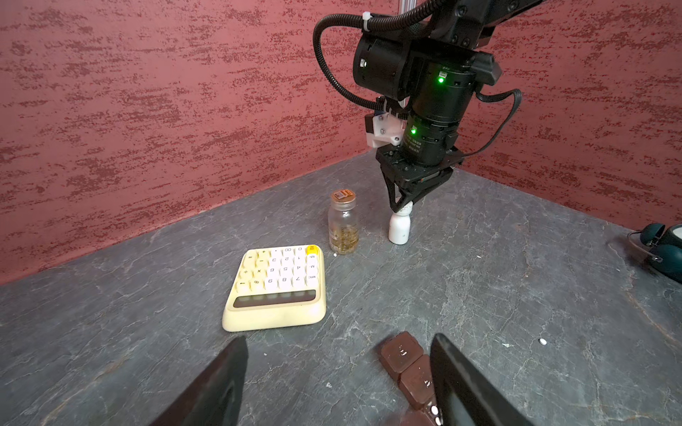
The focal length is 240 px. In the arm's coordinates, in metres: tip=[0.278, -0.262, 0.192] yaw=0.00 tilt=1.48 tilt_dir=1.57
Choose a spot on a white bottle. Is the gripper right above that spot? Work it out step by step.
White bottle: pixel (399, 225)
Where the gripper would land: below the picture
Gap right in the picture ~ 0.103 m
Gap up in the picture ~ 0.274 m
Picture right, in the arm's axes = (cos(yaw), sin(yaw)) = (cos(0.00), sin(0.00)) = (1.000, 0.000)
Picture up, in the arm's axes = (-sin(yaw), cos(yaw)) = (0.000, 1.000)
Move = gap right * picture right + gap up * picture up = 0.103 * (1.000, 0.000) + 0.274 * (0.000, 1.000) = (0.103, 0.274) m
Goal = tip + move = (0.278, -0.262) + (0.103, 0.274) = (0.381, 0.012) m
Length of the move = sqrt(0.103**2 + 0.274**2) = 0.293 m
Lined up (within 0.02 m)? 0.293 >= 0.02, so no
